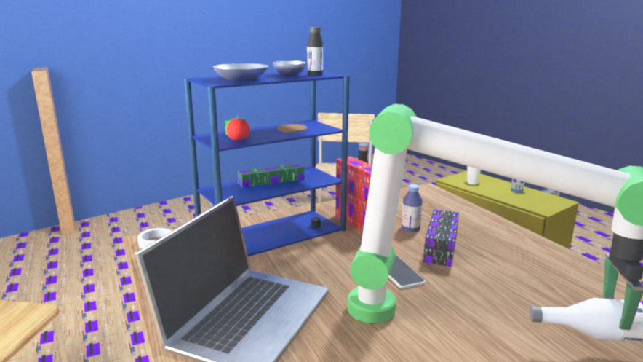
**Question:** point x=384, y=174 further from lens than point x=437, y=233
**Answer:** No

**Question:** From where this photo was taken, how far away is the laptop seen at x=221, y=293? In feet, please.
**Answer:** 3.6

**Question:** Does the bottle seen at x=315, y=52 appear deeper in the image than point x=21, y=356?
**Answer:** No

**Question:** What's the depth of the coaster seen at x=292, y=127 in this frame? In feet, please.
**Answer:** 4.6

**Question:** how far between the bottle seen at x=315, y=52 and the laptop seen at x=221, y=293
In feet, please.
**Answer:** 2.2

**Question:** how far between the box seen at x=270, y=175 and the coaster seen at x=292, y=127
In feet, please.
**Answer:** 0.5

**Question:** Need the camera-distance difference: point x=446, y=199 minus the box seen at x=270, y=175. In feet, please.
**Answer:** 1.1

